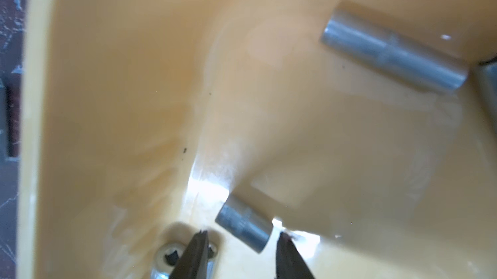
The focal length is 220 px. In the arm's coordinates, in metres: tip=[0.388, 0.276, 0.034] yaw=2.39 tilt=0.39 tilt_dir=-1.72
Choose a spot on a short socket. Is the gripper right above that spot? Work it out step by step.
Short socket: pixel (242, 228)
Spot straight below the gripper: (245, 230)
Error right in the picture ≈ -0.001 m
Error up in the picture ≈ 0.001 m
Picture right, in the arm's axes = (cos(yaw), sin(yaw)) = (cos(2.39), sin(2.39)) = (-0.731, 0.683)
Picture up, in the arm's axes = (-sin(yaw), cos(yaw)) = (-0.683, -0.731)
Move = error right × picture right + error up × picture up = -0.001 × (-0.731, 0.683) + 0.001 × (-0.683, -0.731) = (0.000, -0.001) m
New position = tip + move = (0.388, 0.276) + (0.000, -0.001) = (0.388, 0.275) m
Distance to move = √(0.000² + (-0.001)²) = 0.001 m
Lined up (within 0.02 m)? 0.001 < 0.02, so yes
